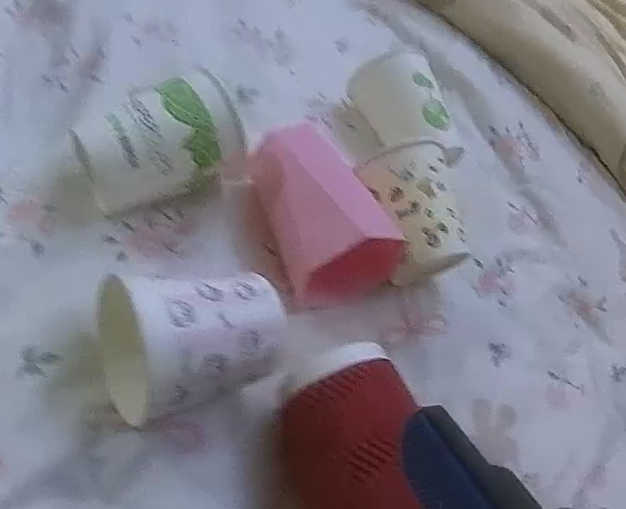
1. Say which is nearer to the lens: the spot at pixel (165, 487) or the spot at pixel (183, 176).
The spot at pixel (165, 487).
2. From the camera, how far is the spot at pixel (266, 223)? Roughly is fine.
323 millimetres.
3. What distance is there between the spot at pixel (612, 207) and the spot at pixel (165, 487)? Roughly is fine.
470 millimetres.
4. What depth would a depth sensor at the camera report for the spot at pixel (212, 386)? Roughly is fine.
219 millimetres.
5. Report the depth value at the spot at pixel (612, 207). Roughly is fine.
470 millimetres.
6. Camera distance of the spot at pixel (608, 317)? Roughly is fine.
400 millimetres.
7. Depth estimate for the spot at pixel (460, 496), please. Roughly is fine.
91 millimetres.
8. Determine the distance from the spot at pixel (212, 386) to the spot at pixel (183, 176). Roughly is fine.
116 millimetres.
